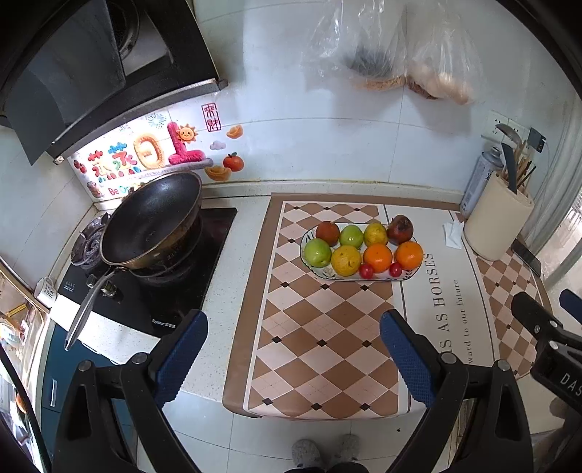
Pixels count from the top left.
[request] Distance of the spot at pixel <268, 232> from the lens (mm)? Reply in plain English.
[reply] It's roughly 565 millimetres from the lens.
[request] Depth reading at the spot at pixel <108, 186> (mm)? Reply in plain English.
[reply] That's 670 millimetres.
[request] Any idea how far the black wok at pixel <152, 221> is from the spot at pixel <362, 334> (mm)? Reply in plain English.
[reply] They're about 593 millimetres apart.
[request] The dark red fruit at pixel <400, 229> — depth (mm)? Reply in plain English.
[reply] Maybe 440 millimetres.
